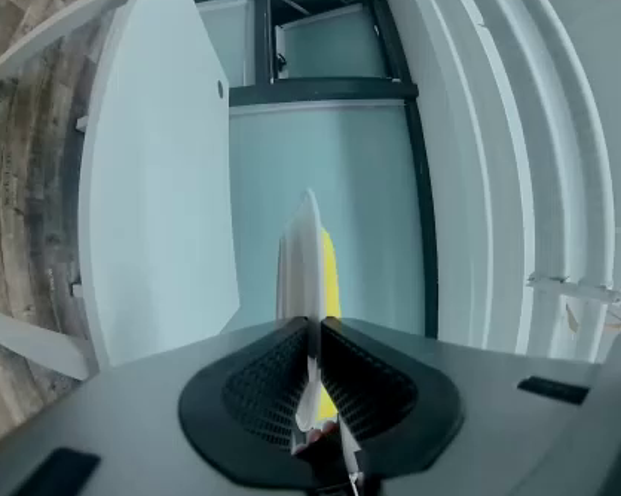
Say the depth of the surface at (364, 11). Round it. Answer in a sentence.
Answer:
The surface at (364, 11) sits about 104 cm away.
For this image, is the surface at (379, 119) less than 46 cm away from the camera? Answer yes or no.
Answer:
no
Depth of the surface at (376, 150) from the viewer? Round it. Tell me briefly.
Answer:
Around 113 cm.
